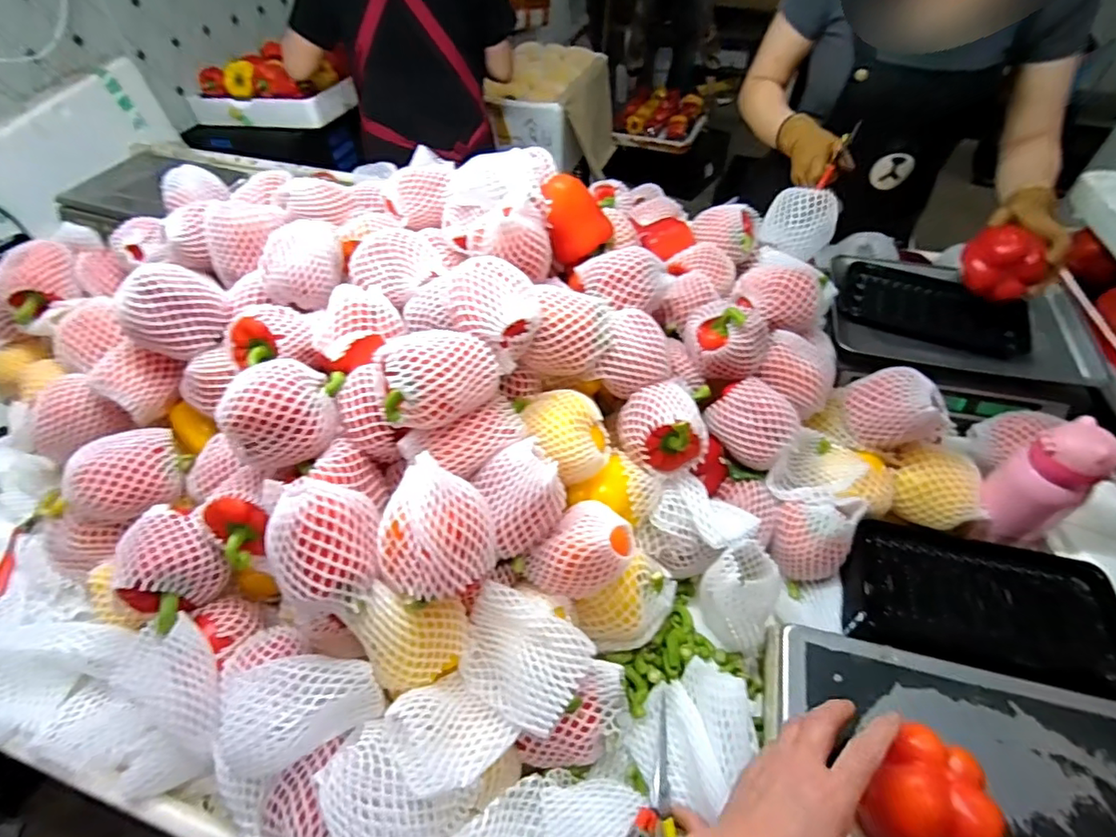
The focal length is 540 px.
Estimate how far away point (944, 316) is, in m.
0.777
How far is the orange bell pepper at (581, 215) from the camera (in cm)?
69.1
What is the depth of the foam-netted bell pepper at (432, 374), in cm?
50.8
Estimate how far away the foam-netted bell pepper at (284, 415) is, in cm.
53.7
